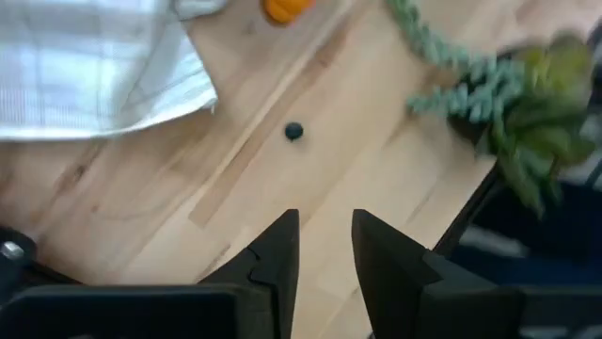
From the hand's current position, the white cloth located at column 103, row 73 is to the left.
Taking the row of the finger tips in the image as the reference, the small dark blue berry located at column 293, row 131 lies above it.
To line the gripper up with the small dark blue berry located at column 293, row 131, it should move 18 mm left and 2 mm up.
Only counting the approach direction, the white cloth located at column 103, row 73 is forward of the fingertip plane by 113 mm.
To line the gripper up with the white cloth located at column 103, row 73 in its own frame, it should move 142 mm left and 48 mm up.
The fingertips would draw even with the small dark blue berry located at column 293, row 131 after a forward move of 148 mm.
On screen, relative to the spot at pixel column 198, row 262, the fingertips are higher.
